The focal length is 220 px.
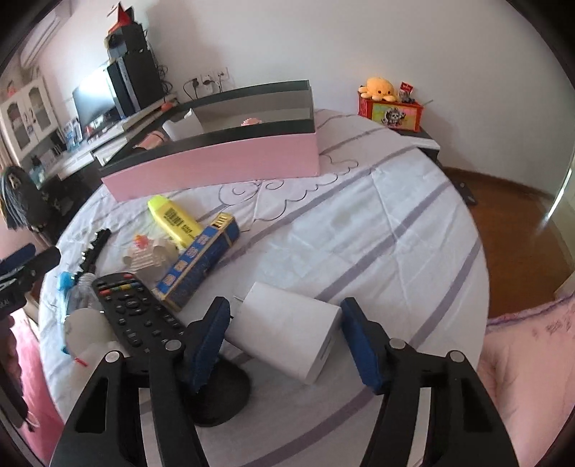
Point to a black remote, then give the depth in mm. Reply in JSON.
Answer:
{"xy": [140, 313], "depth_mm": 118}

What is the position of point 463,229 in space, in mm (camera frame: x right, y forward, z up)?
(152, 141, 14)

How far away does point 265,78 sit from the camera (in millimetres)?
990

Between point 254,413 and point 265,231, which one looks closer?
point 254,413

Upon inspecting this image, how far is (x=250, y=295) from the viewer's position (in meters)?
0.115

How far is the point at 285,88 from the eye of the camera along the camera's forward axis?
32.1 cm

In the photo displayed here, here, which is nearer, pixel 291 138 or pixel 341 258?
pixel 341 258

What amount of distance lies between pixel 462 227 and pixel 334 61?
123.2cm

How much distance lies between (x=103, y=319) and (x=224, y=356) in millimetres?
85

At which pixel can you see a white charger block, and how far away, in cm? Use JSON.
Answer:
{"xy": [288, 338], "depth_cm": 9.5}

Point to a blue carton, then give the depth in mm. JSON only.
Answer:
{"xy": [201, 259], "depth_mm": 144}

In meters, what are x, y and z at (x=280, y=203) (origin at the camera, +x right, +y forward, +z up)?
(-0.002, 0.186, 0.036)

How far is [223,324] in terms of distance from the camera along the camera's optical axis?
0.102 metres

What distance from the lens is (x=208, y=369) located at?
0.077 meters

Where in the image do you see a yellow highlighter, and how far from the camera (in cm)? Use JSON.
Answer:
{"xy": [176, 219], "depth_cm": 17.8}

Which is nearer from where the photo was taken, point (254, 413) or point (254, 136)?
point (254, 413)

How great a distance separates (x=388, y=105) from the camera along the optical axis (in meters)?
0.857

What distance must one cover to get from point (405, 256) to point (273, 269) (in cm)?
9.1

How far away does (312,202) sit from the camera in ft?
0.593

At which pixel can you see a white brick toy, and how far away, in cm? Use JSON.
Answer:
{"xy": [151, 259], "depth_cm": 14.0}

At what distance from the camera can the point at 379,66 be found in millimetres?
842

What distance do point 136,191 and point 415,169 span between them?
335 mm
